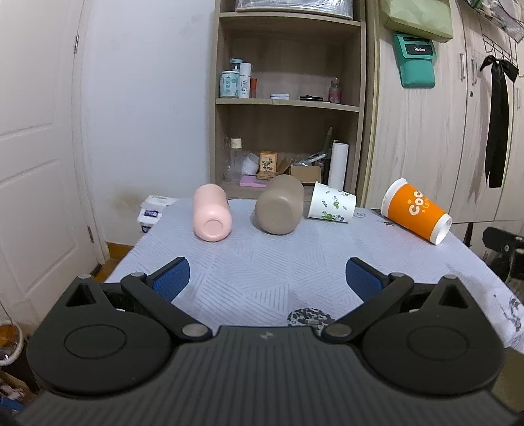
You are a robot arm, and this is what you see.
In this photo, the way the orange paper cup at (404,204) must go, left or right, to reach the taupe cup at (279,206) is left.
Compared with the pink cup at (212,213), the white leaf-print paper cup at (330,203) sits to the right in the photo.
